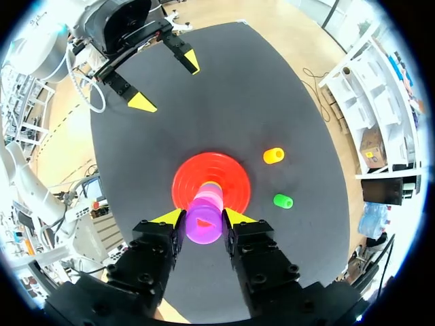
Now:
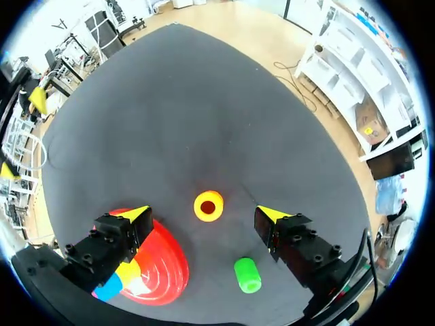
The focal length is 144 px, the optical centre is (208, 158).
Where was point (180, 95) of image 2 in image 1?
[261, 91]
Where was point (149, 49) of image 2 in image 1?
[231, 42]
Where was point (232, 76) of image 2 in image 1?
[290, 89]
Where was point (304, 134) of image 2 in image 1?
[320, 135]
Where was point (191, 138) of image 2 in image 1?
[266, 120]
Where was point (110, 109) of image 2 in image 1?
[204, 80]
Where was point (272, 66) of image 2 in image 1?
[301, 71]
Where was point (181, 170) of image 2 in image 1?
[260, 135]
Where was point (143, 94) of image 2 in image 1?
[234, 80]
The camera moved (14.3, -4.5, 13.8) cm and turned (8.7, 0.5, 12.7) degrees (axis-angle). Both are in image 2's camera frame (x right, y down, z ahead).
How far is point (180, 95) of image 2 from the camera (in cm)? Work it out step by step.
In image 1: (261, 91)
Lens distortion: too large to triangulate
Depth by eye: about 21.7 cm
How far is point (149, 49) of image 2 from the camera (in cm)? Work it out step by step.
In image 1: (231, 42)
Lens distortion: too large to triangulate
Depth by eye: about 26.5 cm
